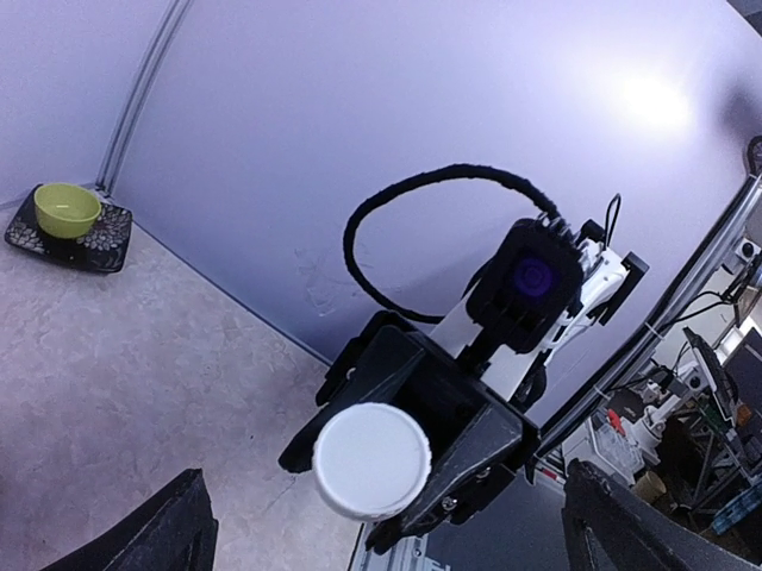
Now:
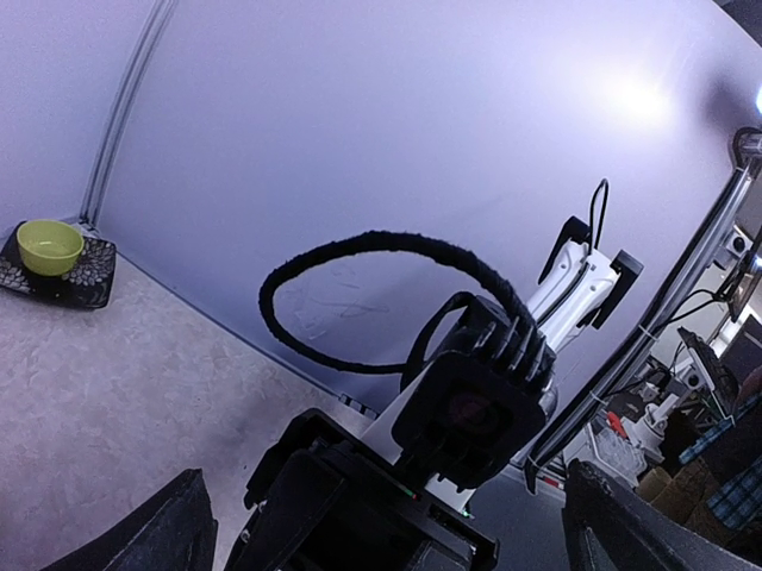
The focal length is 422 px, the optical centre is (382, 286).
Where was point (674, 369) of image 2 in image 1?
[677, 370]
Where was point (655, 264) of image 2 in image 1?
[662, 266]
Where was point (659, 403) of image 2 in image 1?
[658, 406]
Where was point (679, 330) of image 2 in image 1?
[684, 329]
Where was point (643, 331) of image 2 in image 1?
[649, 328]
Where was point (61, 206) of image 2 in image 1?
[75, 175]
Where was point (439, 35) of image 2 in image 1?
[467, 24]
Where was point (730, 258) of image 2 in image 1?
[738, 263]
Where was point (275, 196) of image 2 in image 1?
[295, 173]
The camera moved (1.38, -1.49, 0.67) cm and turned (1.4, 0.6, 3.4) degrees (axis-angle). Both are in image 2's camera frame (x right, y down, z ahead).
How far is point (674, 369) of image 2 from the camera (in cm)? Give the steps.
Match in image 1: (677, 370)
Lens distortion: too large to triangulate
Depth by eye ≈ 65.8 cm
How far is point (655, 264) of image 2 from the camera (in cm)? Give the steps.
Match in image 1: (662, 266)
Lens distortion: too large to triangulate
Depth by eye ≈ 60.1 cm
